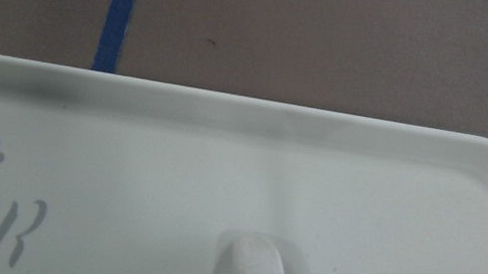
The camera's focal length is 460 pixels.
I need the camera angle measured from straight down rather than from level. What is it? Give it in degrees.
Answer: 15 degrees
